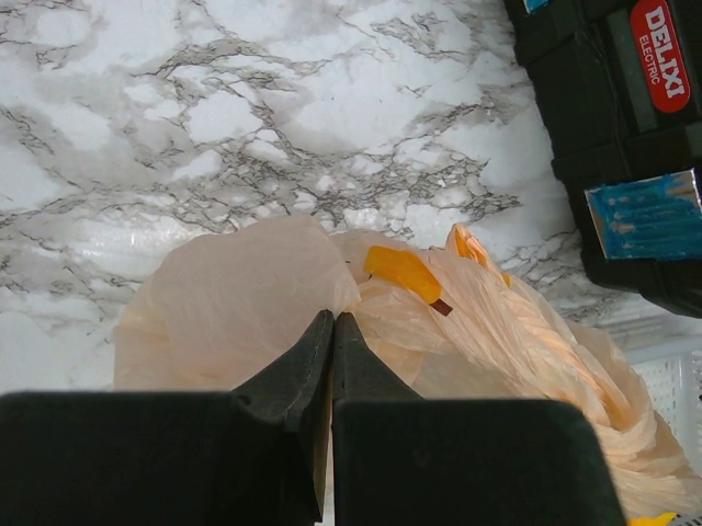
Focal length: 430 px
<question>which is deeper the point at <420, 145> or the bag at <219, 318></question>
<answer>Between the point at <420, 145> and the bag at <219, 318>, the object deeper in the scene is the point at <420, 145>.</answer>
